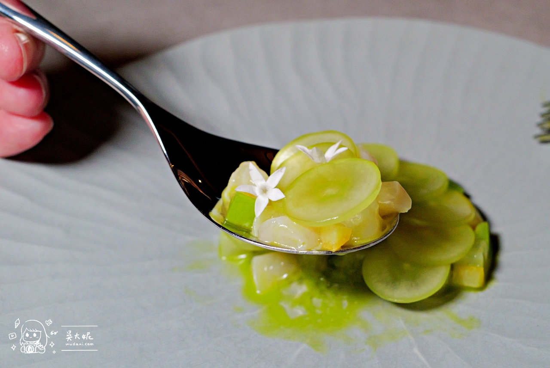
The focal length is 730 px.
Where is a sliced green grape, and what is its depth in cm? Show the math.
Pixel: (332, 191)
Edge pixels: (285, 210), (379, 173)
Size in pixels = sqrt((379 - 285)^2 + (210 - 173)^2) = 101 px
Physical size: about 2.1 cm
Distance = focal length * physical size / size in pixels = 730 * 2.1 / 101 = 15.2 cm
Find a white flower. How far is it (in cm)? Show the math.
Pixel: (263, 188)
Edge pixels: (255, 214), (280, 168)
Size in pixels = sqrt((280 - 255)^2 + (214 - 168)^2) = 52 px
Physical size: about 1.1 cm
Distance = focal length * physical size / size in pixels = 730 * 1.1 / 52 = 15.4 cm
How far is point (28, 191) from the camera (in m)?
0.184
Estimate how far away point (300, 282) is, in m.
0.173
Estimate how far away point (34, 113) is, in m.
0.186
